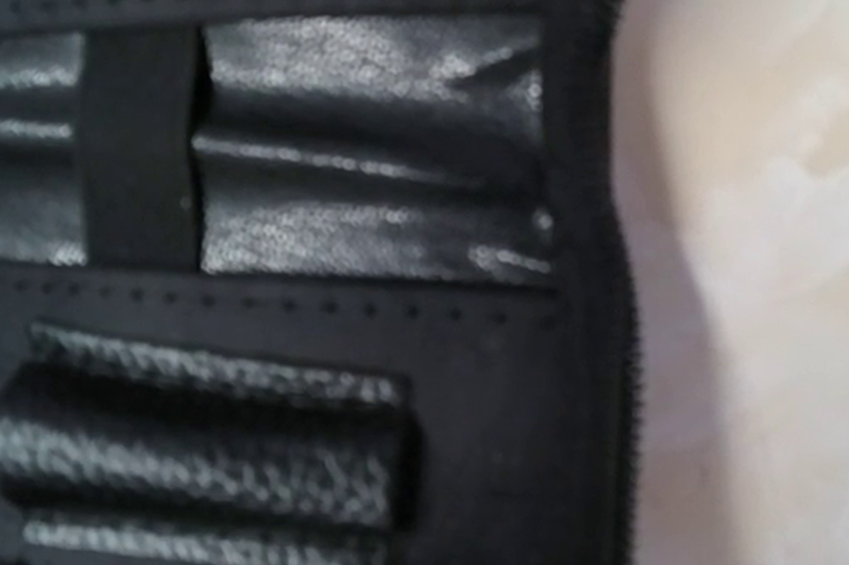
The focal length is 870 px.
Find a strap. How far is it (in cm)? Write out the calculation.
Location: (140, 74)
Edges: (136, 267), (142, 32)
Apparent size = sqrt((142 - 136)**2 + (267 - 32)**2) = 235 px
Real size ~ 3.4 cm
Distance from the camera = focal length * real size / apparent size = 870 * 3.4 / 235 = 12.6 cm
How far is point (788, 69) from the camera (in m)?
0.10
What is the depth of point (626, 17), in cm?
10.4
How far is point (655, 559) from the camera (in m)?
0.10
